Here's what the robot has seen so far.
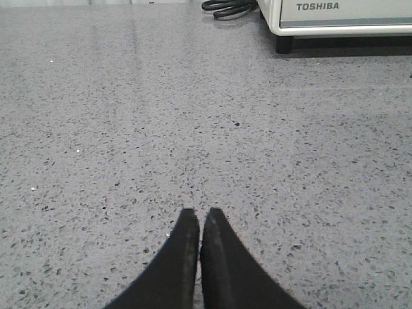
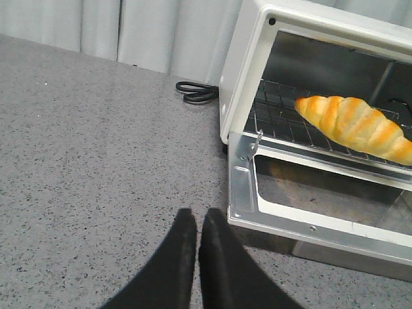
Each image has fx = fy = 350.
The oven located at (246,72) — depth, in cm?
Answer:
In this image, the depth of the oven located at (246,72) is roughly 40.8 centimeters.
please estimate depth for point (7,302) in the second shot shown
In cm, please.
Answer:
The distance from the camera to point (7,302) in the second shot shown is 24.8 centimeters.
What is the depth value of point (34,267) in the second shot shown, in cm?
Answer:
Point (34,267) in the second shot shown appears at a camera distance of 27.5 centimeters.
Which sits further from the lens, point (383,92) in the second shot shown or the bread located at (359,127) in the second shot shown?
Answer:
Between the bread located at (359,127) in the second shot shown and point (383,92) in the second shot shown, the greater distance from the camera belongs to point (383,92) in the second shot shown.
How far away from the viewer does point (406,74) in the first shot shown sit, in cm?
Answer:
From the lens, point (406,74) in the first shot shown is about 32.4 centimeters away.
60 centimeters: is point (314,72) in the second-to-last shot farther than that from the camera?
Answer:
Nope.
